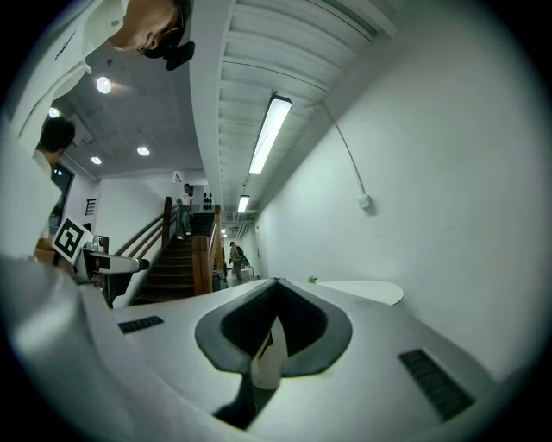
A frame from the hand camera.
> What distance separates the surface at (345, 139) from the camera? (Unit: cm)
Around 102.7 centimeters.
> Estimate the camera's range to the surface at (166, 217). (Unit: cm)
Around 265.9 centimeters.
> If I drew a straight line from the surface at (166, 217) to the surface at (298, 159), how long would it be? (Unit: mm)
Around 3422 millimeters.
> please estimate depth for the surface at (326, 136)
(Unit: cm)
Around 125.0 centimeters.
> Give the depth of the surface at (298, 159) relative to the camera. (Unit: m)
Around 1.825 meters.
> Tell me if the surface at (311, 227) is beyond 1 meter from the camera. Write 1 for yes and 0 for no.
1
